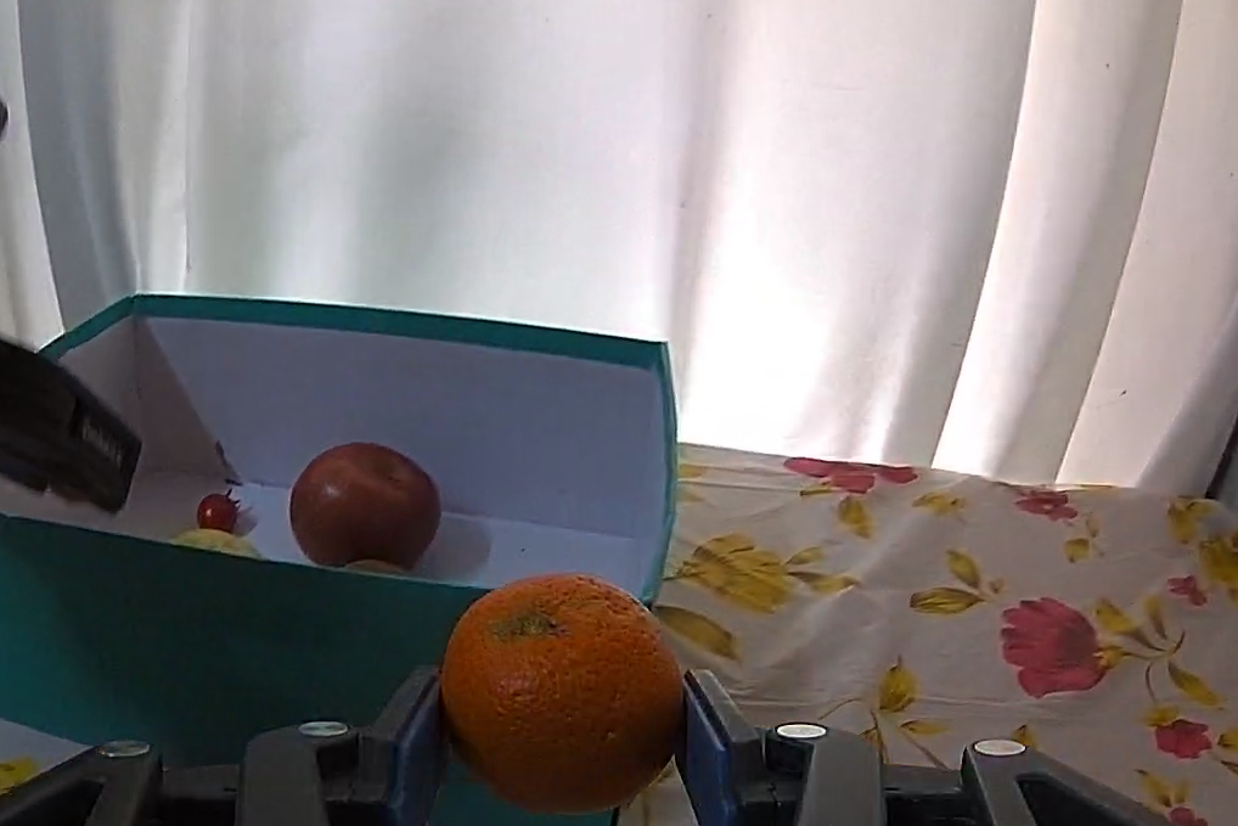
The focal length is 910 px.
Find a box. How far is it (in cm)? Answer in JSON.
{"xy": [61, 618], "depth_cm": 27.3}
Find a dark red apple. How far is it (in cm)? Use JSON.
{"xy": [359, 503], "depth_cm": 39.1}
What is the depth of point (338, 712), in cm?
27.4
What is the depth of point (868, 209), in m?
0.477
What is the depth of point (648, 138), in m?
0.479
